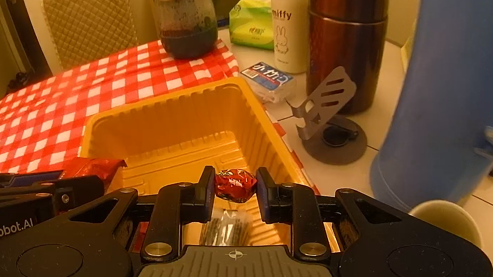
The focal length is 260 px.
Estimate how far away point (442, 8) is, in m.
0.128
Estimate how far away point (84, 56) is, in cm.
110.5
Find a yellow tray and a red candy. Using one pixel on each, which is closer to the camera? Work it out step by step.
Yellow tray: at (166, 137), depth ≈ 34.4 cm
Red candy: at (235, 185), depth ≈ 12.8 cm
Comparison: 12.8 < 34.4
Closer to the camera: red candy
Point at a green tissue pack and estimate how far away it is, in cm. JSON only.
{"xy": [250, 15], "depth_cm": 53.8}
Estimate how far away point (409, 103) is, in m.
0.194
